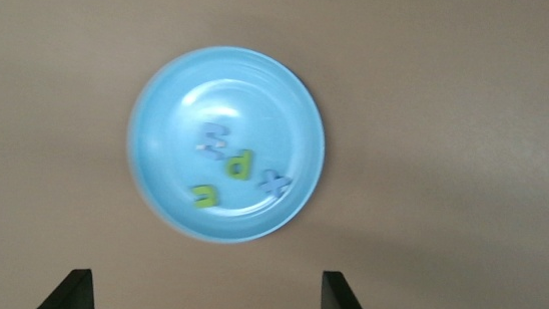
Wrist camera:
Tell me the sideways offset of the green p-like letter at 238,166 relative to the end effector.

Right 18 millimetres.

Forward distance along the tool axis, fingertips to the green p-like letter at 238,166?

250 millimetres.

